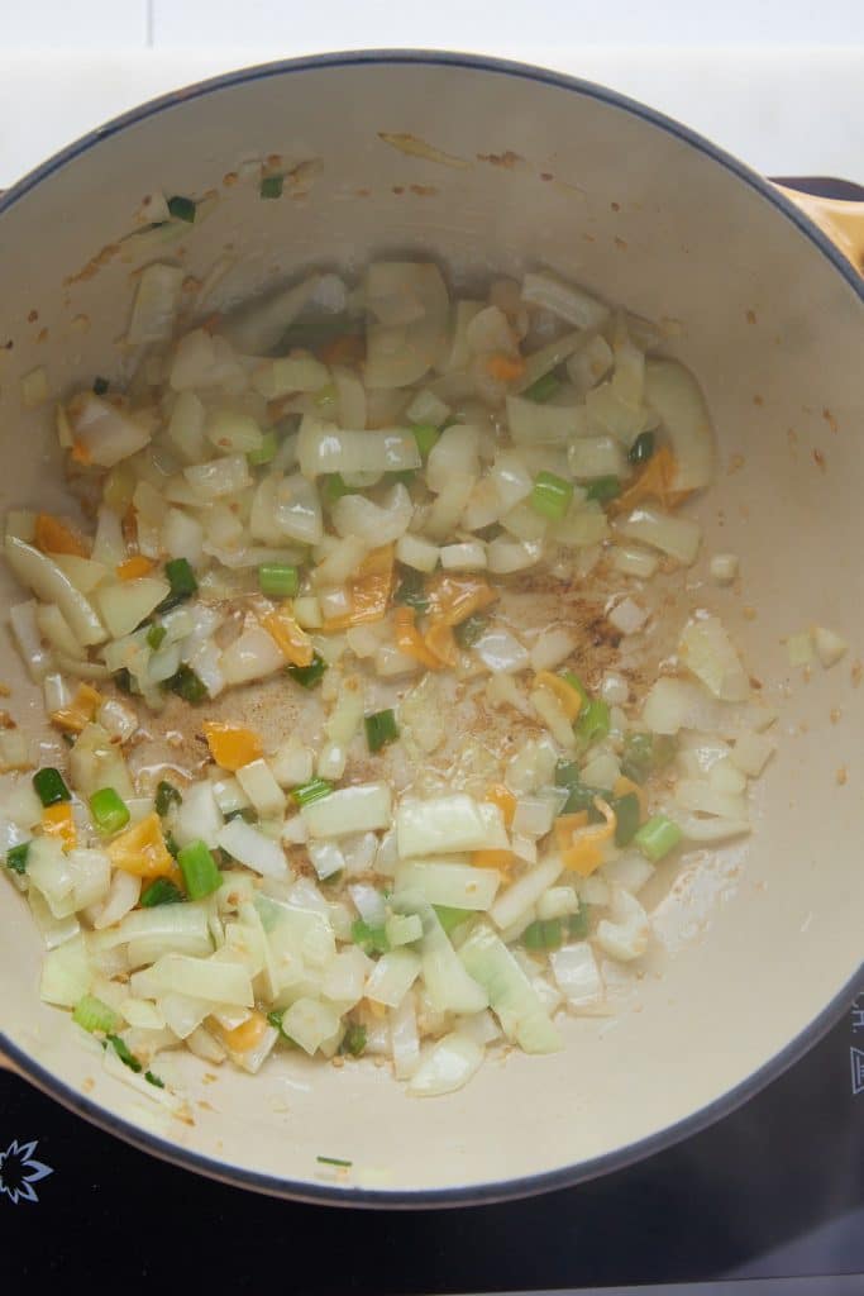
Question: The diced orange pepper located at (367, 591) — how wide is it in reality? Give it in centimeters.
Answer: About 1.0 centimeters.

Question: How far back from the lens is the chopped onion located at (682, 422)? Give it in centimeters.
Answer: About 39.6 centimeters.

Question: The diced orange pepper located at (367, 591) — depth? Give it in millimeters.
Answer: About 405 millimeters.

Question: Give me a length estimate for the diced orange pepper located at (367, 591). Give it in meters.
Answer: About 0.022 meters.

